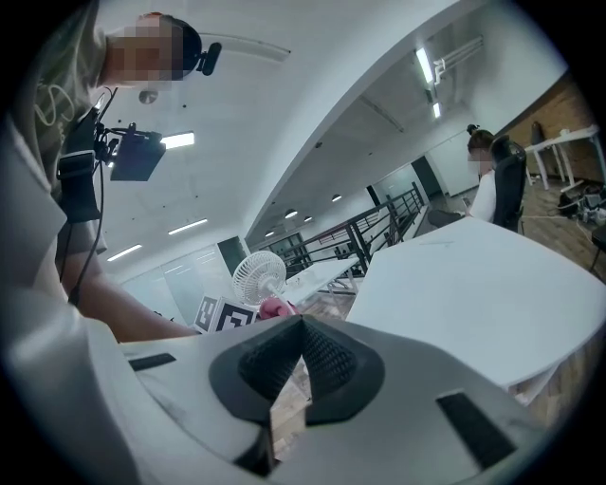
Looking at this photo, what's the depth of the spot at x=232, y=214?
Looks like 5.055 m.
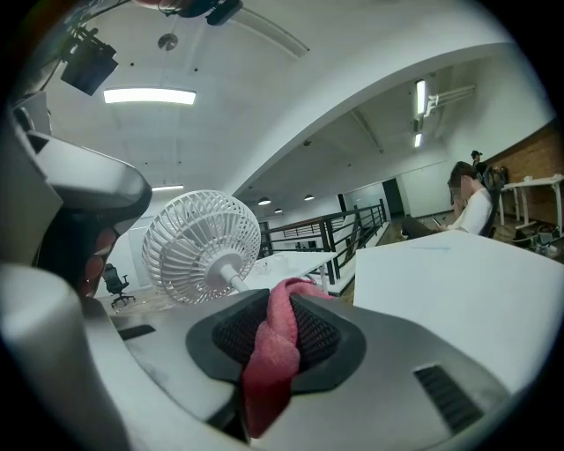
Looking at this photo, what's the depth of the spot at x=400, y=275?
Looks like 0.310 m.
